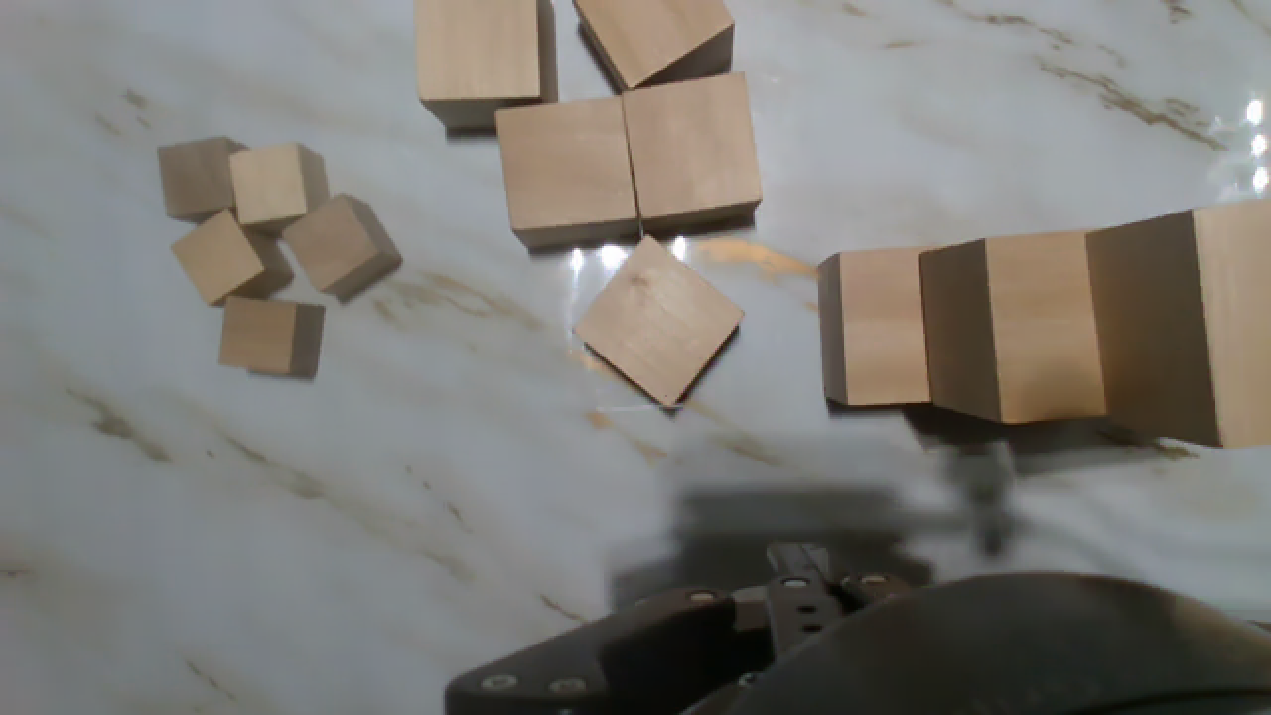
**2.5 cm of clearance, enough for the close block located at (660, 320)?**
nope

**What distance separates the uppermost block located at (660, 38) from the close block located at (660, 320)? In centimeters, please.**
About 10.6 cm apart.

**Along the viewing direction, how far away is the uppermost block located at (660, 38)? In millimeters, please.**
I'd estimate 339 mm.

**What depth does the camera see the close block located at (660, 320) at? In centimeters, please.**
34.2 cm or so.

